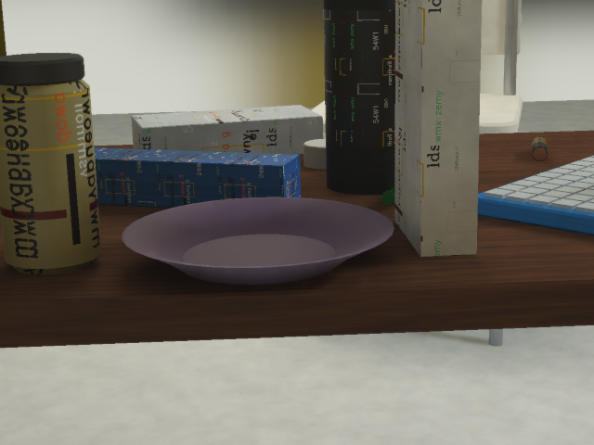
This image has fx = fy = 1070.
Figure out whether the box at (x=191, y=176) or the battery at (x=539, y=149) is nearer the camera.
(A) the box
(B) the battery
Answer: (A) the box
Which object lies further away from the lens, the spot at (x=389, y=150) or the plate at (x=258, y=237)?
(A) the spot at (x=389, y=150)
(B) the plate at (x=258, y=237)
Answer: (A) the spot at (x=389, y=150)
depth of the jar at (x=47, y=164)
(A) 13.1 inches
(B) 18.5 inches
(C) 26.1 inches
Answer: (C) 26.1 inches
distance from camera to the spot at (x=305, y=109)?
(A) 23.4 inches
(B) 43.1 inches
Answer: (B) 43.1 inches
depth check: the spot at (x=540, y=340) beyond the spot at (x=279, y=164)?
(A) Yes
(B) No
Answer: (A) Yes
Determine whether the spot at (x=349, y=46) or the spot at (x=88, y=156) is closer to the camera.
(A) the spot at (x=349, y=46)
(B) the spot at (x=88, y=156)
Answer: (B) the spot at (x=88, y=156)
